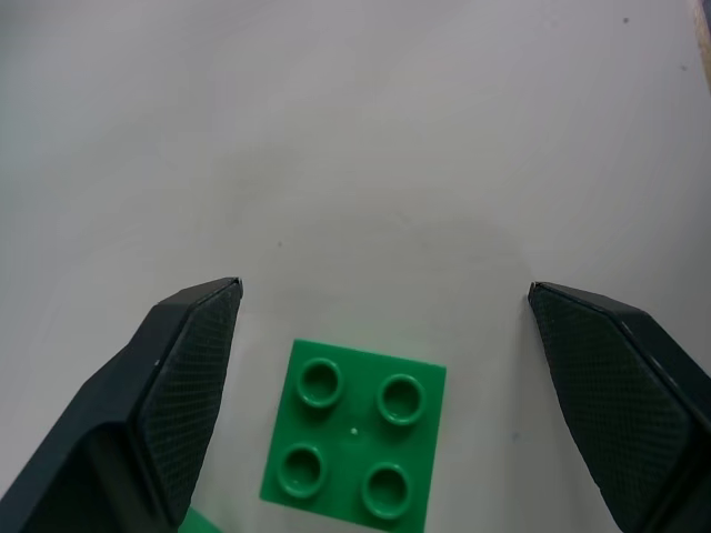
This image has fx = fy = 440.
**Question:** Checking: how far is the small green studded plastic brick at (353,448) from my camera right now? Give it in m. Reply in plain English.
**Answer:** The small green studded plastic brick at (353,448) has a depth from the camera of 0.080 m.

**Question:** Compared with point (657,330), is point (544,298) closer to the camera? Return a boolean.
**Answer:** False

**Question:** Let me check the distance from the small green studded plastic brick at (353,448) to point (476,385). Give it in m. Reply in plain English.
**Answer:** The small green studded plastic brick at (353,448) and point (476,385) sit about 0.034 m from each other.

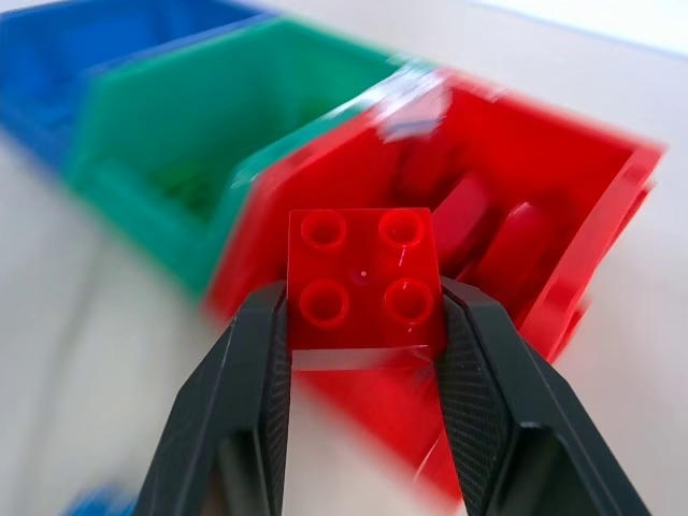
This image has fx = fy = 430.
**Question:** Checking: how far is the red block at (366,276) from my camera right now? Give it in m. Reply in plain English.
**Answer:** The red block at (366,276) has a depth from the camera of 0.089 m.

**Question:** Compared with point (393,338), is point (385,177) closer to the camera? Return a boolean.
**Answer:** False

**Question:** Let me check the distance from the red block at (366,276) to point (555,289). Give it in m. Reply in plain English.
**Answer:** The red block at (366,276) and point (555,289) sit about 0.077 m from each other.

